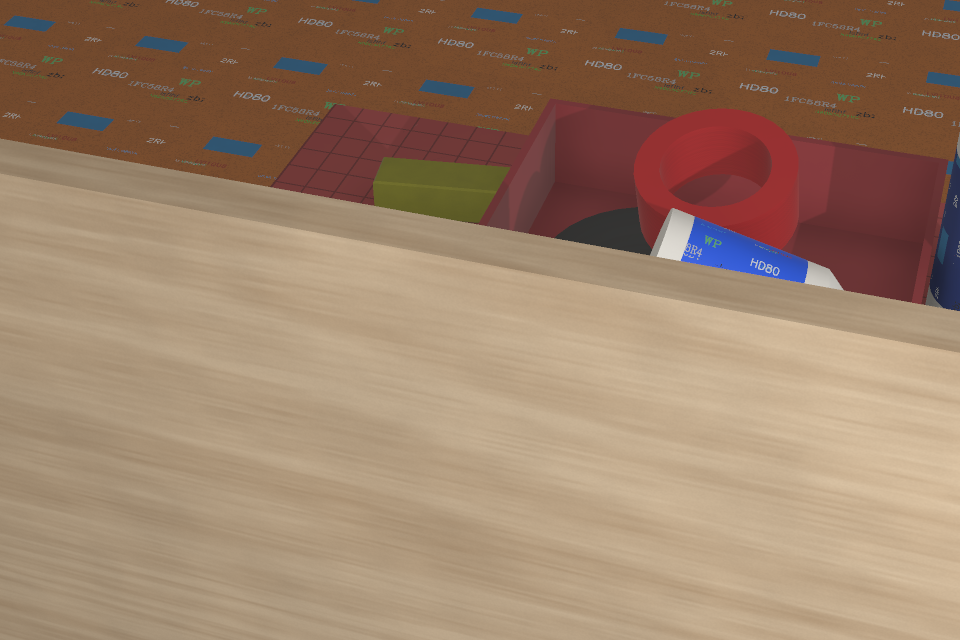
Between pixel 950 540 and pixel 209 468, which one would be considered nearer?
pixel 950 540

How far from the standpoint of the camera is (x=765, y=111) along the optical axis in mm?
3096

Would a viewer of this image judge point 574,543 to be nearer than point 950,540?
No

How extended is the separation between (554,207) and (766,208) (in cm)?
22.7

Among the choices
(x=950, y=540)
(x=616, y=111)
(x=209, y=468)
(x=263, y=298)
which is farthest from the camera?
(x=616, y=111)

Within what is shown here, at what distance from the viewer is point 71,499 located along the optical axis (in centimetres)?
65.7

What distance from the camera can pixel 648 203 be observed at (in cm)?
106.0

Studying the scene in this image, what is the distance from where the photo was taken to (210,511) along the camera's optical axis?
63.1cm

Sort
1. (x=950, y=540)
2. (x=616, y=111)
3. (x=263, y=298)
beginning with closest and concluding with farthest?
(x=950, y=540) → (x=263, y=298) → (x=616, y=111)

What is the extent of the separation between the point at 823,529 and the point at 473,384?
0.127 meters

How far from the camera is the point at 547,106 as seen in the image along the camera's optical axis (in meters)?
1.204

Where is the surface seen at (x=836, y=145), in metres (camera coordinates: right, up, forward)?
(0.261, 0.128, 1.153)

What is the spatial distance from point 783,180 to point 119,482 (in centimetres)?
56.6

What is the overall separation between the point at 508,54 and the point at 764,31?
552mm

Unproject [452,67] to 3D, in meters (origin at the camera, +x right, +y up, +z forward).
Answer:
(-0.057, 0.523, 3.257)

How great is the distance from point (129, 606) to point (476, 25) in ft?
9.228

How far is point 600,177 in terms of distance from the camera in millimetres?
1236

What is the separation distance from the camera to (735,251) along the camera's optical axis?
0.997m

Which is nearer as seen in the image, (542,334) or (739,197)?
(542,334)

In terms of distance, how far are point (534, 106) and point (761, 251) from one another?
2.162 meters

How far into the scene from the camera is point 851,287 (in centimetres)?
113.8

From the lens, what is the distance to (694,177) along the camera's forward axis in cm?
113.1

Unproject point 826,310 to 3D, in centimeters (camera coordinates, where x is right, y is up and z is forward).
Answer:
(10.6, 0.3, 48.2)
